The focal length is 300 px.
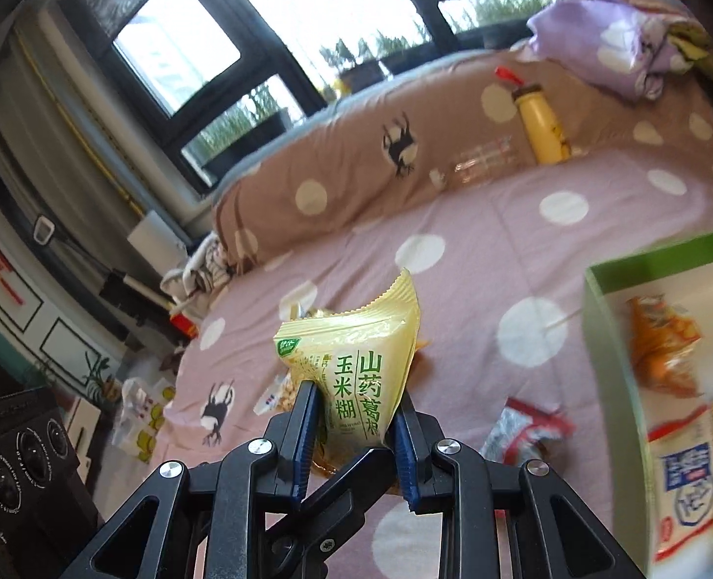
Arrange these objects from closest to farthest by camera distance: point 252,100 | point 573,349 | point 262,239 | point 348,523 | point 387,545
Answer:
point 348,523 < point 387,545 < point 573,349 < point 262,239 < point 252,100

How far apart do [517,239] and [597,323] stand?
175 mm

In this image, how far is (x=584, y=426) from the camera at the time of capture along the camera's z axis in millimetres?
150

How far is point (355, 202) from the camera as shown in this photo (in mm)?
552

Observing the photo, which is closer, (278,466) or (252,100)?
(278,466)

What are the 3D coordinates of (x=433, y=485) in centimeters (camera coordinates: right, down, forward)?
(2.1, 5.1, 6.6)

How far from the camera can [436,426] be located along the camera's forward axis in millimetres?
90

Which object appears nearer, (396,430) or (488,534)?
(488,534)

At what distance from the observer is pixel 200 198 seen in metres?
1.209

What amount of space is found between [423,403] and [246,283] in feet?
1.495

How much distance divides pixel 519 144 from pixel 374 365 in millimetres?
489

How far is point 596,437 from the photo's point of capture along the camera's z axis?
5.50 inches

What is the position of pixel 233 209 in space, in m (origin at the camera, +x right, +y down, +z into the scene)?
(-0.264, -0.176, 0.602)

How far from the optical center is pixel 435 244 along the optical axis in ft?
1.234

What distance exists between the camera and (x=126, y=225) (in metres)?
1.024

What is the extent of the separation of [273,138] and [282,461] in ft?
4.266

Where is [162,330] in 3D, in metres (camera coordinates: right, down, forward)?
(-0.923, 0.182, 1.218)

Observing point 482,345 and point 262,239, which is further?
point 262,239

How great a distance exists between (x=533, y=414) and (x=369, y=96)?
0.579 m

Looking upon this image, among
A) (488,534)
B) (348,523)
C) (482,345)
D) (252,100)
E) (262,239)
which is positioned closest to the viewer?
(488,534)

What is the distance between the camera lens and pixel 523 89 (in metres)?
0.355

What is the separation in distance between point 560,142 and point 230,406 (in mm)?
624

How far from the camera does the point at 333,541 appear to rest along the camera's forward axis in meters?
0.064
